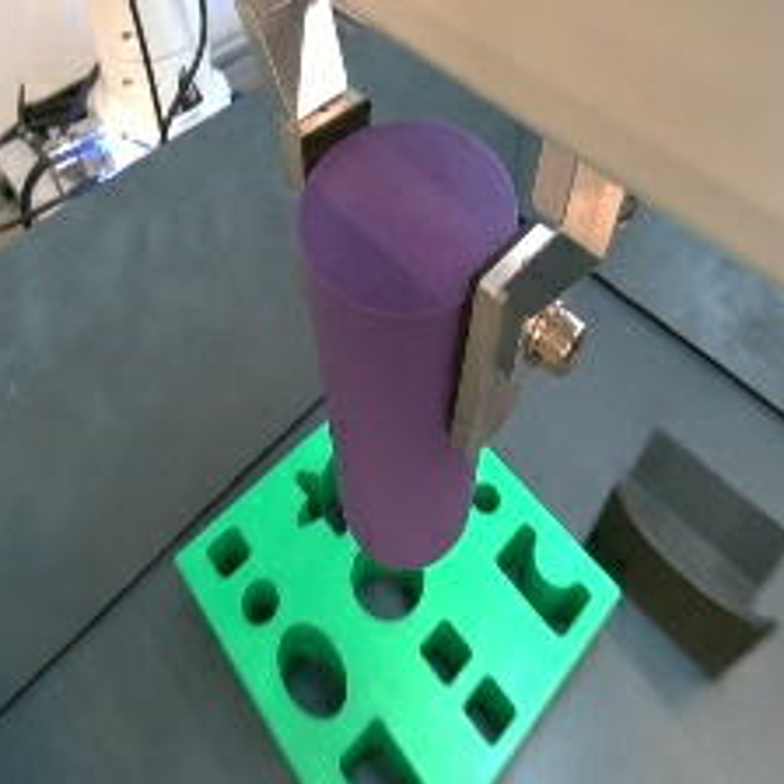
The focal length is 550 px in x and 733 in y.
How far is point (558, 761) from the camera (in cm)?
38.3
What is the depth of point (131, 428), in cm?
42.5
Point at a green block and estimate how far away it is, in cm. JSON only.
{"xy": [393, 701], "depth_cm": 35.3}
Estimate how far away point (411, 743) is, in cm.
34.1
